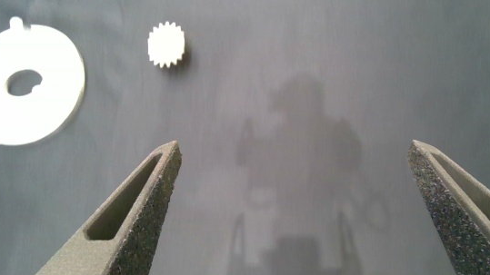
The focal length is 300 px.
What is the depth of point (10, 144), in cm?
33.3
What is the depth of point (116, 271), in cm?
7.3
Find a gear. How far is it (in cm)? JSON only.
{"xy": [166, 35], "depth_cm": 32.6}
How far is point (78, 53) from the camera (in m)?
0.354
